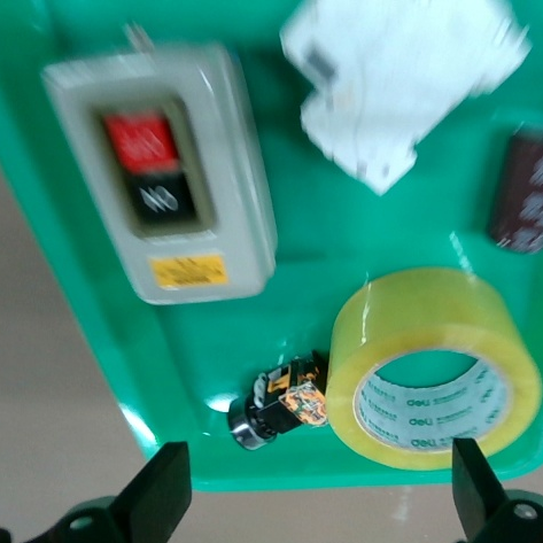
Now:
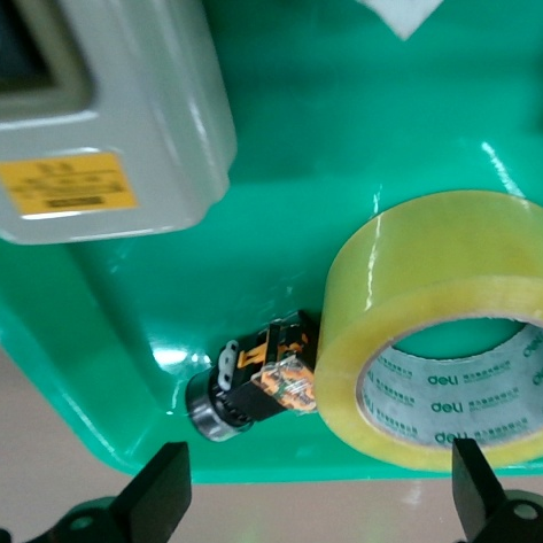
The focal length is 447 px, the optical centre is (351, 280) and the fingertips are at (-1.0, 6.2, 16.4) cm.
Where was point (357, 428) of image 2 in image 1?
[355, 433]
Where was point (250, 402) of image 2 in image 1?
[276, 418]
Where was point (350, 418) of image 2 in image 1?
[350, 425]
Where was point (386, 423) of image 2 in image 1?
[375, 430]
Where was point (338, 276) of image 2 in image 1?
[341, 324]
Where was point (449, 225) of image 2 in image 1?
[417, 289]
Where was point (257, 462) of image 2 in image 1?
[277, 471]
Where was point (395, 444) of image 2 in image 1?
[382, 446]
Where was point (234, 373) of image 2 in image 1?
[265, 396]
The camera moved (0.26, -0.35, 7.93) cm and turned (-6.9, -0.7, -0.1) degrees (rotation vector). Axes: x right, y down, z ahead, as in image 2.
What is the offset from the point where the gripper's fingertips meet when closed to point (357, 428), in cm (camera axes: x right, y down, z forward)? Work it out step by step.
Match in image 1: (355, 433)
Lens distortion: small
Without the rotation = (355, 433) rotated by (6.9, 0.7, 0.1) degrees = (360, 375)
Parallax in y = 375 - 428 = -53 px
Pixels from centre = 375 - 280 = 95 px
Depth = (focal length · move down - pixels from centre · move ahead) / parallax = (447 · (-0.35) - 95 · 7.93) / (-53) = (-156.45 - 753.35) / (-53) = -909.8 / (-53) = 17.2 cm
Right of the camera = (x - centre x) · depth / focal length = (357 - 351) · 17.2 / 447 = 0.2 cm
Down from the camera = (y - centre y) · depth / focal length = (428 - 280) · 17.2 / 447 = 5.7 cm
From the fingertips = (right, down, depth) - fingertips = (0.2, 5.7, 17.2) - (-1.0, 6.2, 16.4) = (1.2, -0.5, 0.8) cm
If I closed now, would that point be between the fingertips? maybe
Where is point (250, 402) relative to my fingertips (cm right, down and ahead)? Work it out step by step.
Match in image 1: (276, 418)
Lens distortion: small
Without the rotation = (276, 418) rotated by (6.9, 0.7, 0.1) degrees = (284, 361)
Parallax in y = 361 - 402 = -41 px
Pixels from centre = 361 - 280 = 81 px
Depth = (focal length · move down - pixels from centre · move ahead) / parallax = (447 · (-0.35) - 81 · 7.93) / (-41) = (-156.45 - 642.33) / (-41) = -798.78 / (-41) = 19.5 cm
Right of the camera = (x - centre x) · depth / focal length = (250 - 351) · 19.5 / 447 = -4.4 cm
Down from the camera = (y - centre y) · depth / focal length = (402 - 280) · 19.5 / 447 = 5.3 cm
From the fingertips = (right, down, depth) - fingertips = (-4.4, 5.3, 19.5) - (-1.0, 6.2, 16.4) = (-3.4, -0.9, 3.1) cm
If I closed now, would that point be between the fingertips? no
